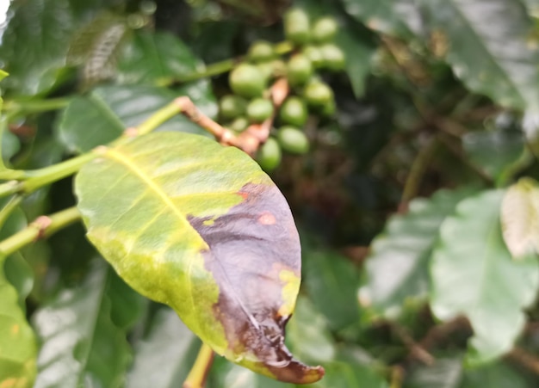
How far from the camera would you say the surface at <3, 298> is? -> 19.7 cm
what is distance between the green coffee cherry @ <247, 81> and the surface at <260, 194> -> 9.1 cm
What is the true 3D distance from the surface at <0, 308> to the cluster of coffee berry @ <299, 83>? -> 14.4 cm
